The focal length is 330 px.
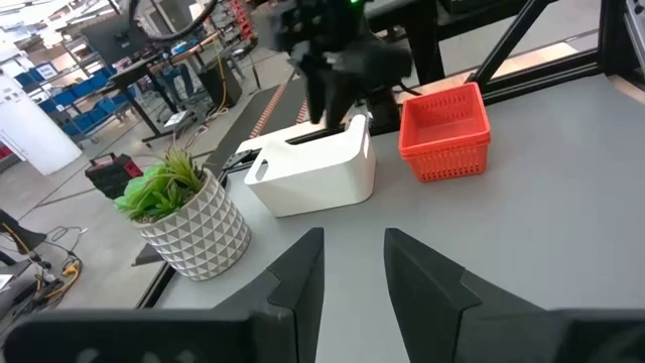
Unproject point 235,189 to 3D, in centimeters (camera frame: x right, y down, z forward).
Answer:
(-20.2, 1.0, 73.5)

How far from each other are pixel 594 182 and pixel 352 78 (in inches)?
12.95

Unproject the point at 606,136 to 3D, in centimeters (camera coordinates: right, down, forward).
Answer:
(38.5, -6.6, 44.3)

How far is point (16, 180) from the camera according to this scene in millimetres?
5054

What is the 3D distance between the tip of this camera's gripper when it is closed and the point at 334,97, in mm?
247

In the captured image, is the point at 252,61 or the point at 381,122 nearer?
the point at 381,122

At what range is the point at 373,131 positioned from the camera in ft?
2.150

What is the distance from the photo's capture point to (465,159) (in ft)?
1.522

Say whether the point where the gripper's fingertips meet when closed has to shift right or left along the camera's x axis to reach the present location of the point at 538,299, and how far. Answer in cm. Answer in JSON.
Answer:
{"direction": "right", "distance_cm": 19.5}

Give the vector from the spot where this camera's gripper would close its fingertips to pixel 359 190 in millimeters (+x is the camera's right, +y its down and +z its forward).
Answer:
(43, -11, 404)

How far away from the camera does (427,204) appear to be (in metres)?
0.470

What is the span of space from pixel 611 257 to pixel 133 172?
3.899m

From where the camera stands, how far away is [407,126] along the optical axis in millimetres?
537

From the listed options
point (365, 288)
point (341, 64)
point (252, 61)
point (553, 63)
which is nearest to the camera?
point (341, 64)

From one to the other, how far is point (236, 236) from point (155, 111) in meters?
4.837

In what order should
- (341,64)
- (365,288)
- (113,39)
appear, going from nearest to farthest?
(341,64)
(365,288)
(113,39)

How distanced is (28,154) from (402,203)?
5.930 metres

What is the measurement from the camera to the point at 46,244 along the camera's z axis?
3.387 meters

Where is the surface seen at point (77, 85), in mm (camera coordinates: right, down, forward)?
(-3613, -1447, 4699)

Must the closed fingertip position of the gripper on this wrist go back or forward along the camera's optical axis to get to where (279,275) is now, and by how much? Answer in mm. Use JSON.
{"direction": "back", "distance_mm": 38}

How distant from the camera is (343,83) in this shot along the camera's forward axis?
1.032ft

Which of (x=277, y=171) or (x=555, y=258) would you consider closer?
(x=555, y=258)

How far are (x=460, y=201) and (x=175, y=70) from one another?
15.975 feet

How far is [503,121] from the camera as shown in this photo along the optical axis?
56.0cm

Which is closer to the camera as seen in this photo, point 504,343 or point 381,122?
point 504,343

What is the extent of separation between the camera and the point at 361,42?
31.1 centimetres

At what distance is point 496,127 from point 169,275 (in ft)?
2.029
